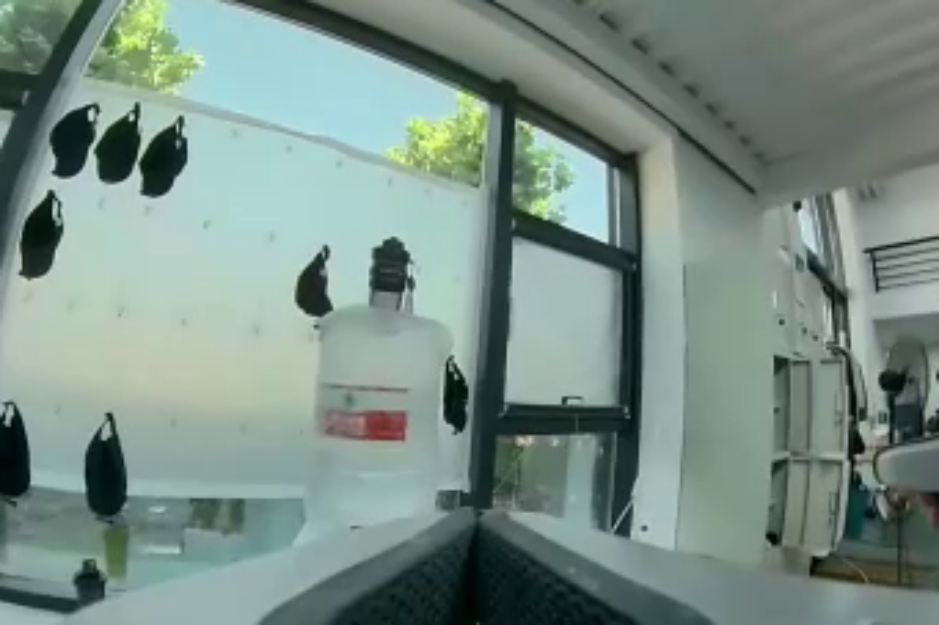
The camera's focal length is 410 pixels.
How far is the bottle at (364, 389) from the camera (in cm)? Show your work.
Real size ~ 23.8 cm
Edge pixels: (317, 385), (441, 396)
Apparent size = sqrt((441 - 317)**2 + (396 - 385)**2) = 124 px
Depth = focal length * real size / apparent size = 410 * 23.8 / 124 = 78.7 cm
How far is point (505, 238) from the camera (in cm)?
166.7
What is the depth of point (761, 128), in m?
2.216
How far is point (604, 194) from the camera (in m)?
2.207
